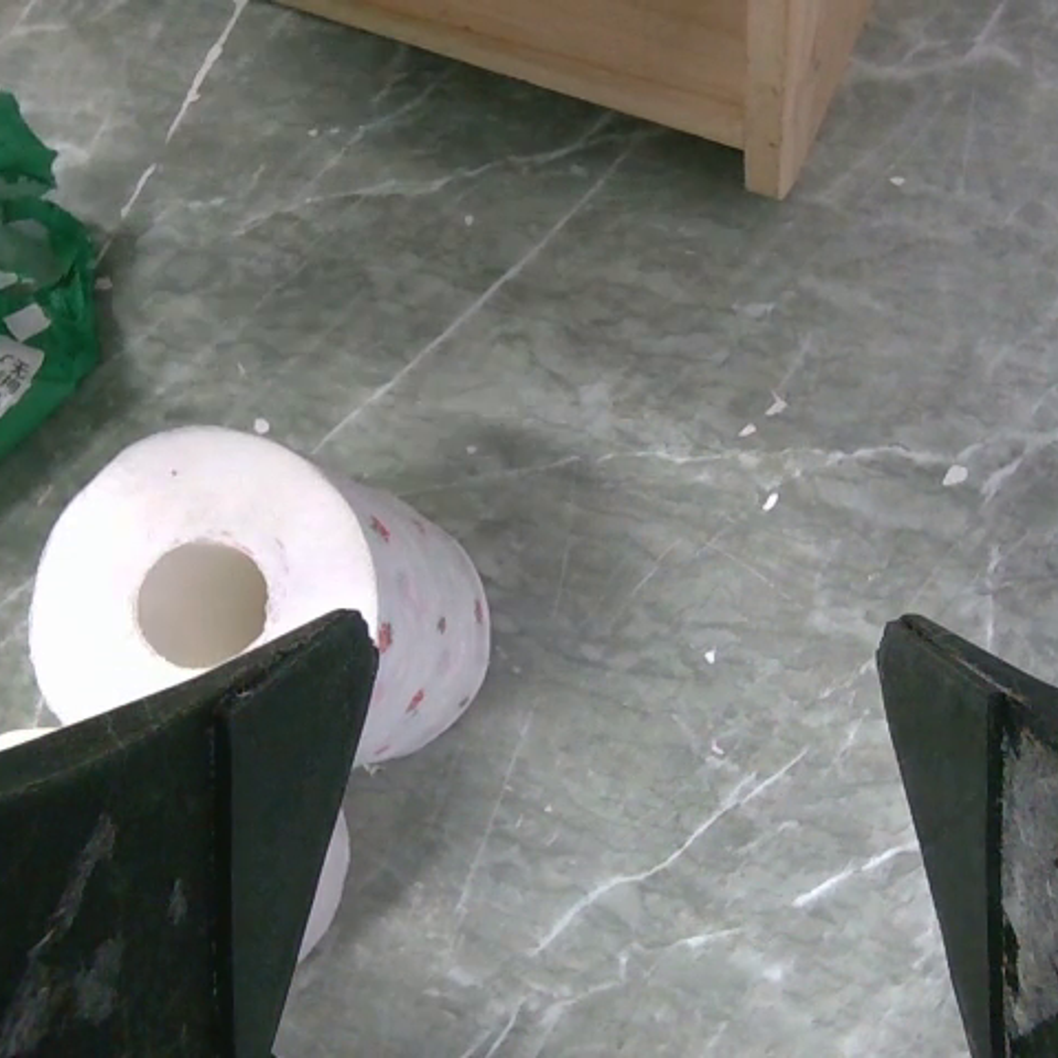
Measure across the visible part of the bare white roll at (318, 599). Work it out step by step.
True size ~ 14.8 cm
Edges: (40, 560), (487, 624)
Apparent size = sqrt((487 - 40)**2 + (624 - 560)**2) = 452 px
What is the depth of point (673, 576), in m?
0.354
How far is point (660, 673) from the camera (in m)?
0.347
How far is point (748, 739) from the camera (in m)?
0.339
